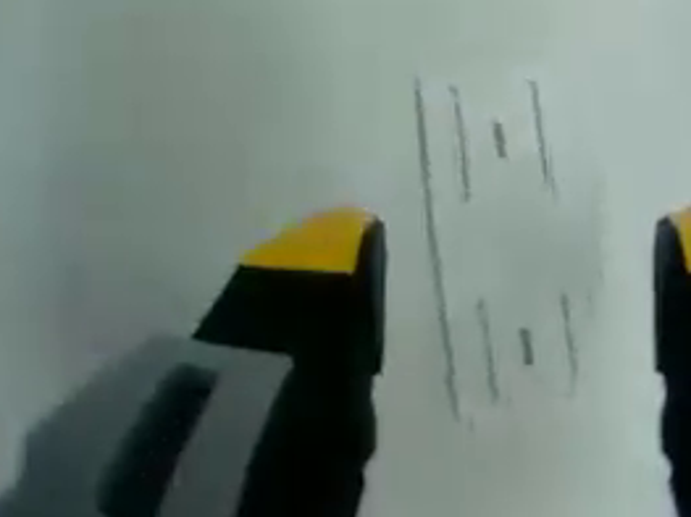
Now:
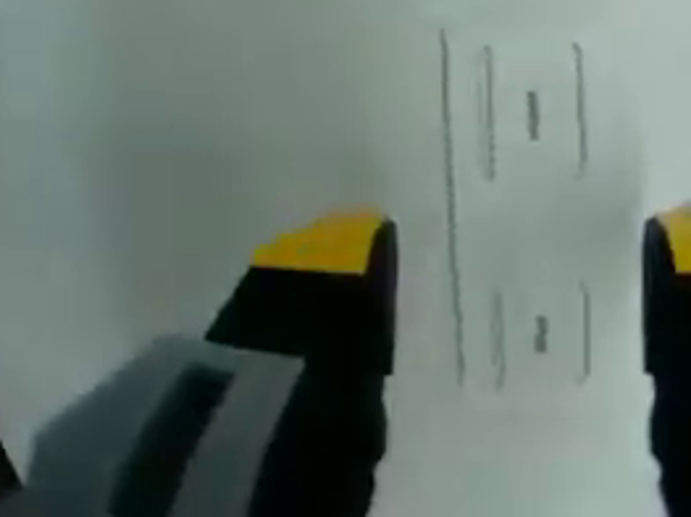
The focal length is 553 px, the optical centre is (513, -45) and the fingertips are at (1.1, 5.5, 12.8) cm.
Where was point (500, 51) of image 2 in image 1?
[464, 89]
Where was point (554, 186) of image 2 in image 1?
[526, 205]
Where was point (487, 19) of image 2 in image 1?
[453, 64]
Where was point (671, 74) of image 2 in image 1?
[618, 104]
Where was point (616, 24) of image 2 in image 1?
[565, 64]
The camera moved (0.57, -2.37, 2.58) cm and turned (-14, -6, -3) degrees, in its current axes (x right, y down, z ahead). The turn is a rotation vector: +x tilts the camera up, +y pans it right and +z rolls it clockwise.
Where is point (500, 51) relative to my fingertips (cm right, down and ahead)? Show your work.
Match in image 1: (464, 89)
Lens distortion: small
With the camera's turn undone = (464, 89) rotated by (14, 6, 3) degrees = (520, -50)
Parallax in y = -50 - 51 = -101 px
Pixels from centre = -50 - (-45) = -5 px
Depth = (focal length * move down - pixels from centre * move ahead) / parallax = (553 * (-2.37) - (-5) * 2.58) / (-101) = (-1310.61 - (-12.9)) / (-101) = -1297.71 / (-101) = 12.8 cm
Right of the camera = (x - centre x) * depth / focal length = (500 - 513) * 12.8 / 553 = -0.3 cm
Down from the camera = (y - centre y) * depth / focal length = (51 - (-45)) * 12.8 / 553 = 2.2 cm
Offset = (right, down, depth) - fingertips = (-0.3, 2.2, 12.8) - (1.1, 5.5, 12.8) = (-1.4, -3.3, 0.0) cm
Between the fingers? no
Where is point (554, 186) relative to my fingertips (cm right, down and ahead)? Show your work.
Match in image 1: (526, 205)
Lens distortion: significant, but it mostly cancels in the depth
With the camera's turn undone = (526, 205) rotated by (14, 6, 3) degrees = (573, 59)
Parallax in y = 59 - 186 = -127 px
Pixels from centre = 59 - (-45) = 104 px
Depth = (focal length * move down - pixels from centre * move ahead) / parallax = (553 * (-2.37) - 104 * 2.58) / (-127) = (-1310.61 - 268.32) / (-127) = -1578.93 / (-127) = 12.4 cm
Right of the camera: about 1.0 cm
Down from the camera: about 5.5 cm
Offset = (right, down, depth) - fingertips = (1.0, 5.5, 12.4) - (1.1, 5.5, 12.8) = (-0.1, 0.0, -0.4) cm
Between the fingers? yes
